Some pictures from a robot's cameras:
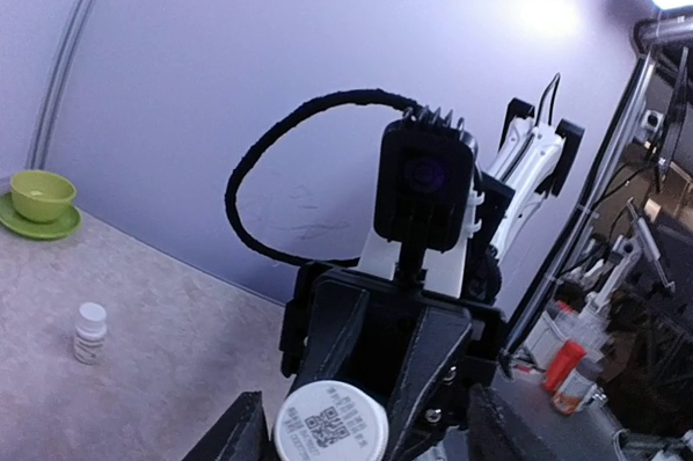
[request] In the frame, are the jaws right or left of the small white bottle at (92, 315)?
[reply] right
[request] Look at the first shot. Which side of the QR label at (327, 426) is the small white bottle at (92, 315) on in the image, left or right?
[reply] left
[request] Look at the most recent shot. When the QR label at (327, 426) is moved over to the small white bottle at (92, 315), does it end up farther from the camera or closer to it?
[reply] farther
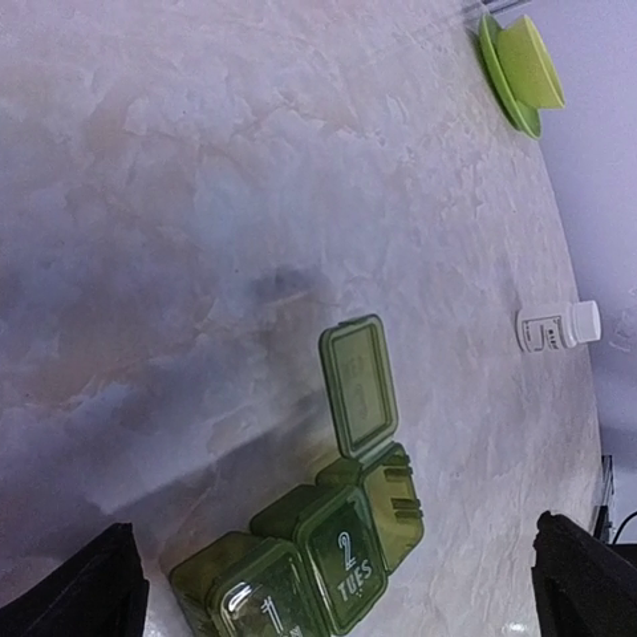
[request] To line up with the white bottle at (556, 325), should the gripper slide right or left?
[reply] right
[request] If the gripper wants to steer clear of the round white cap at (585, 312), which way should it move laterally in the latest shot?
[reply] left
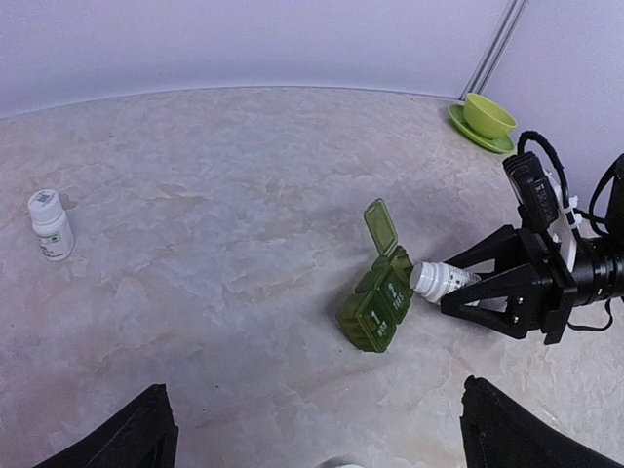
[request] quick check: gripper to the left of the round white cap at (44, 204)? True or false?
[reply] false
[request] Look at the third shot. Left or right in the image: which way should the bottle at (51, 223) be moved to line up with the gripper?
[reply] right
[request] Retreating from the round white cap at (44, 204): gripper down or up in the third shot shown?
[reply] down
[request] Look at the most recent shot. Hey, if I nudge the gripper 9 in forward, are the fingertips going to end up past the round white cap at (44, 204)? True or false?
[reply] true
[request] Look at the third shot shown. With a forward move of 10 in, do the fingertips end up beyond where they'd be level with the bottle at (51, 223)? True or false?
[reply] true
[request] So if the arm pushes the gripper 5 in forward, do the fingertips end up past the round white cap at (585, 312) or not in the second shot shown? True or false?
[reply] false
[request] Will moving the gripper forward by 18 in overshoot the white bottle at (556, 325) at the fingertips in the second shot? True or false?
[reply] true
